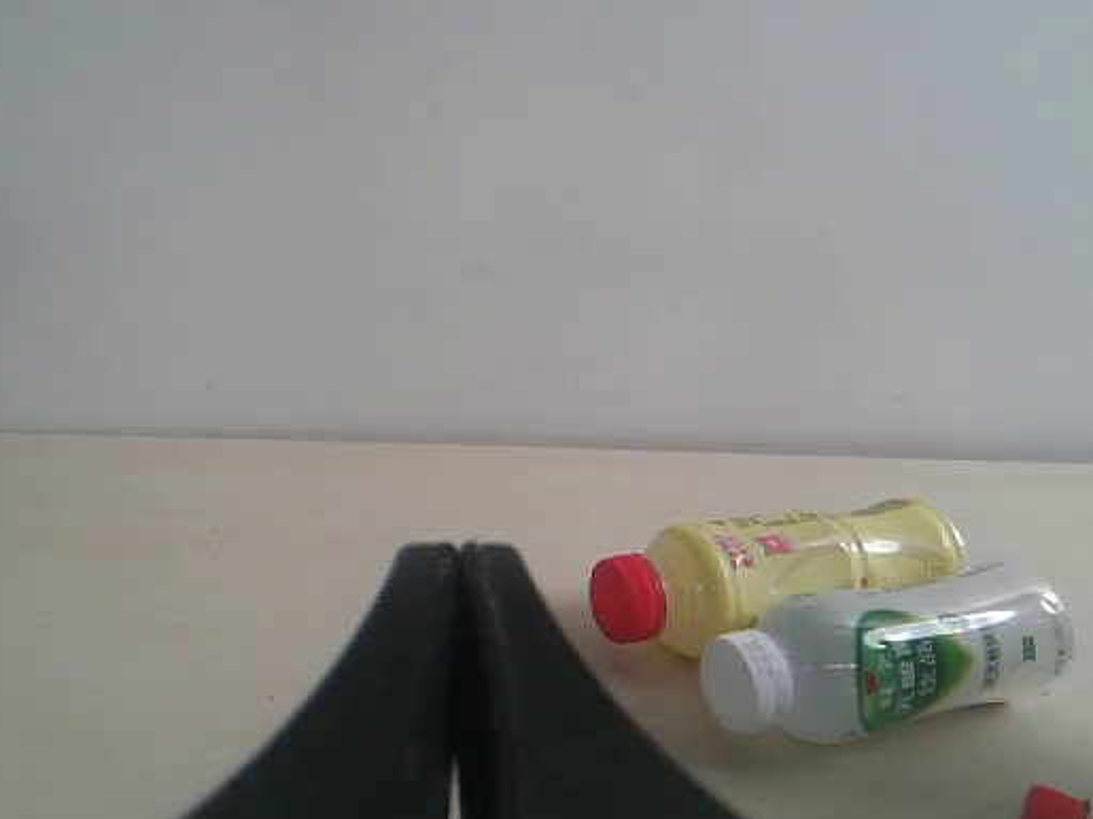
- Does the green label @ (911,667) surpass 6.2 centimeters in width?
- no
